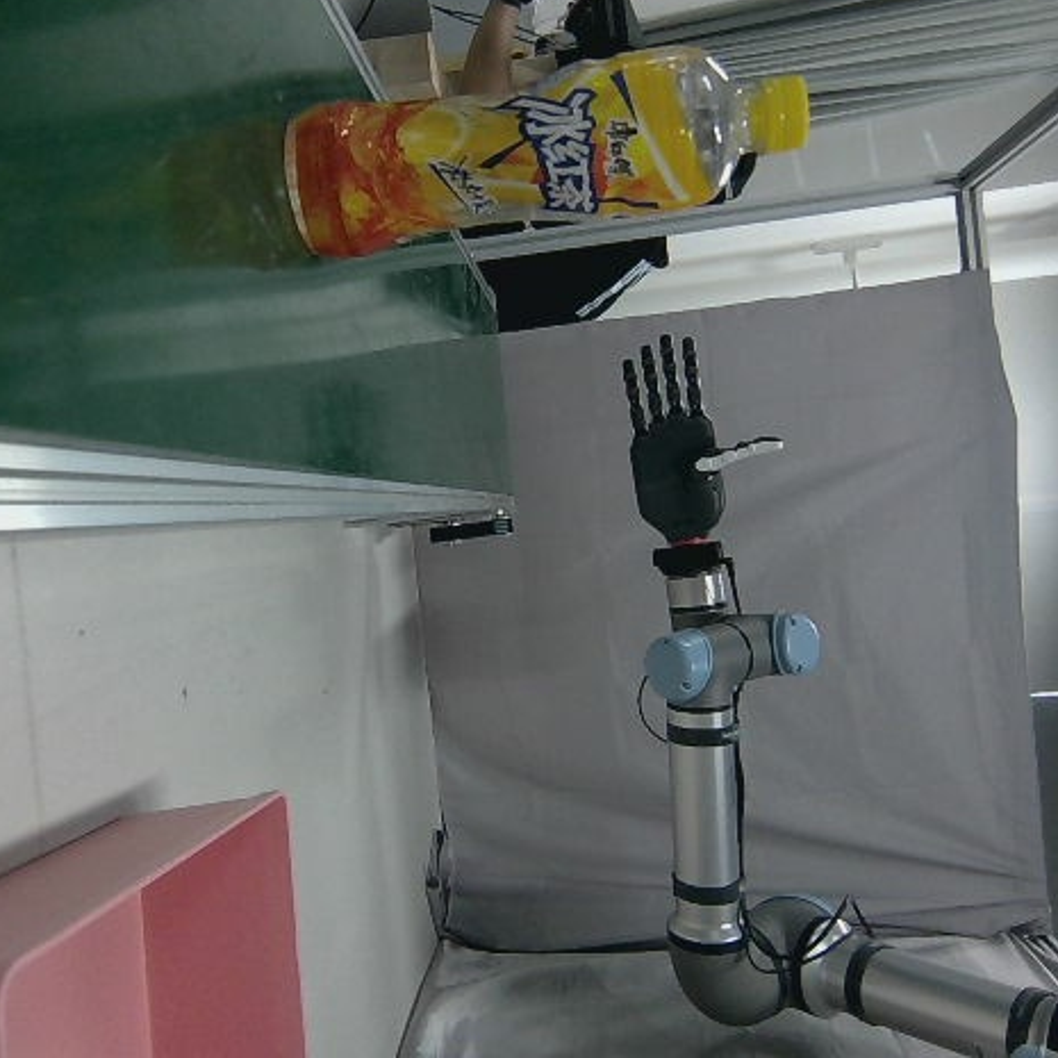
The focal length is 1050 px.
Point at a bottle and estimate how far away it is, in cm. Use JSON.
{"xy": [631, 135], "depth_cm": 42.0}
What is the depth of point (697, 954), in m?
1.20
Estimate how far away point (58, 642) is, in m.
0.61
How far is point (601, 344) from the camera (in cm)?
166.6
